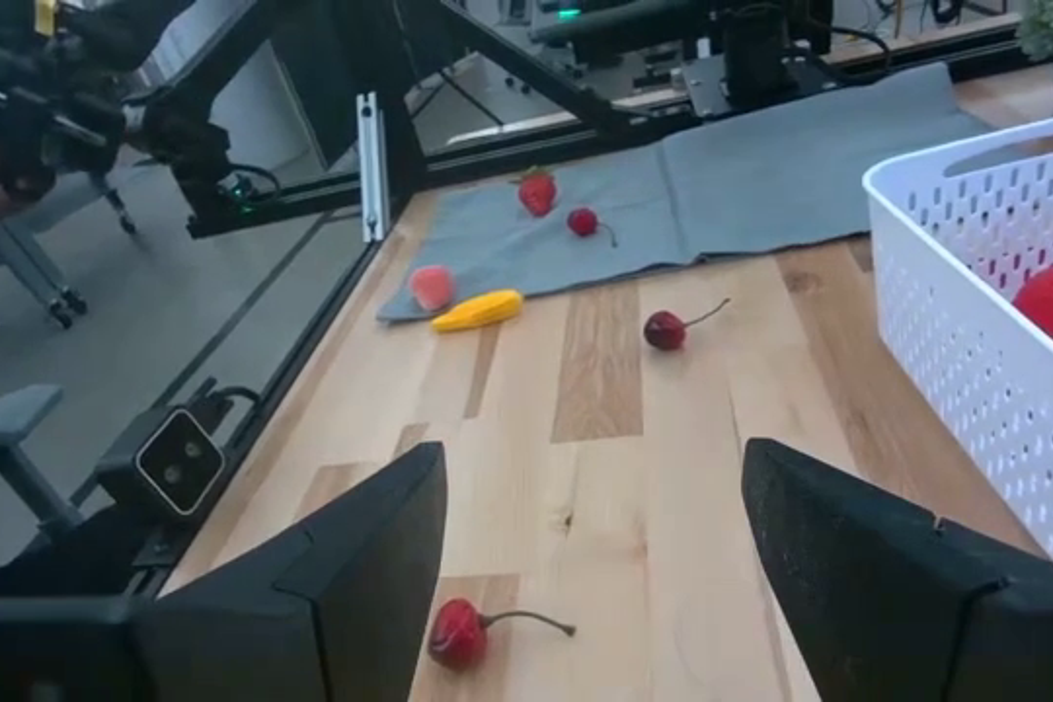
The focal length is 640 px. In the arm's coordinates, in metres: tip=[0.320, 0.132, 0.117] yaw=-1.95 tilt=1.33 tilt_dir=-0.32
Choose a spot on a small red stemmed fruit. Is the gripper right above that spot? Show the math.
Small red stemmed fruit: pixel (459, 630)
Spot straight below the gripper: below the picture
Offset right in the picture ≈ -0.065 m
Offset up in the picture ≈ 0.050 m
Picture right, in the arm's axes = (cos(yaw), sin(yaw)) = (cos(-1.95), sin(-1.95)) = (-0.370, -0.929)
Picture up, in the arm's axes = (-sin(yaw), cos(yaw)) = (0.929, -0.370)
Move = offset right × picture right + offset up × picture up = -0.065 × (-0.370, -0.929) + 0.050 × (0.929, -0.370) = (0.071, 0.042) m
Target = tip + move = (0.320, 0.132) + (0.071, 0.042) = (0.391, 0.174) m
Distance to move = √(0.071² + 0.042²) = 0.082 m
Lined up (within 0.02 m)? 0.082 ≥ 0.02, so no
